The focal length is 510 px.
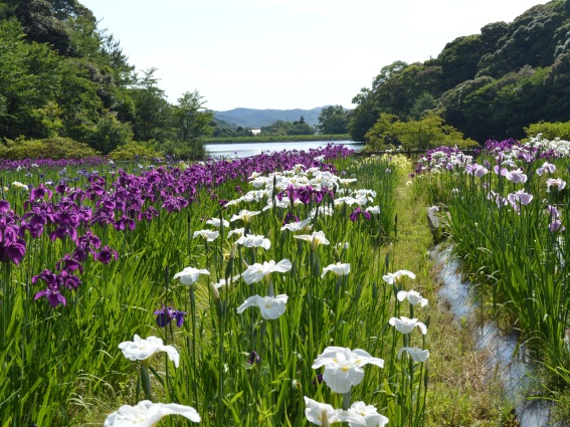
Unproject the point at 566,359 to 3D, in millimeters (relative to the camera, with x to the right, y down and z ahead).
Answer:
(1507, 781, 2761)

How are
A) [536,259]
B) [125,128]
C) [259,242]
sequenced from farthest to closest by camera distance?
[125,128] → [536,259] → [259,242]

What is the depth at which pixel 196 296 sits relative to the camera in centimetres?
429

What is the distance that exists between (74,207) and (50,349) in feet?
4.65

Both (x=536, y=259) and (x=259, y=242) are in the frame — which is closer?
(x=259, y=242)

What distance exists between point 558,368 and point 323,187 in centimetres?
220

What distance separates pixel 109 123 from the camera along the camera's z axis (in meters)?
33.3

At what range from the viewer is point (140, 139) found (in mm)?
40726

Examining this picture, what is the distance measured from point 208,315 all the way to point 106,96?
4001cm

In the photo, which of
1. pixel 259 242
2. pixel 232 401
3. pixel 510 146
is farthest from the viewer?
pixel 510 146

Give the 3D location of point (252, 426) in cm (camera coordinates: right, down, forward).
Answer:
(-11, 72, 172)

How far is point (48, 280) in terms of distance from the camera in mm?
2442

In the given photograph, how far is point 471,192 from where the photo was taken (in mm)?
5480

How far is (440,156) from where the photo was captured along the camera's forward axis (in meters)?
10.8

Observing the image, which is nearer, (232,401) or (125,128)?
(232,401)

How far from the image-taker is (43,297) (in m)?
2.96

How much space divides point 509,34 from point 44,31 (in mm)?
43334

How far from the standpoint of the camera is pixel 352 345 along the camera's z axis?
8.76ft

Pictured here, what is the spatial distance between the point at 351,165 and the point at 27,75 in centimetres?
2218

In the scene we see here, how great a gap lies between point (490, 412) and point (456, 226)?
287 cm

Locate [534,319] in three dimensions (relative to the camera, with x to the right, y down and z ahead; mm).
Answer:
(1498, 641, 3095)

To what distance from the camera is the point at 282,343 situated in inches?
95.9

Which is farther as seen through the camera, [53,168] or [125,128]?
[125,128]
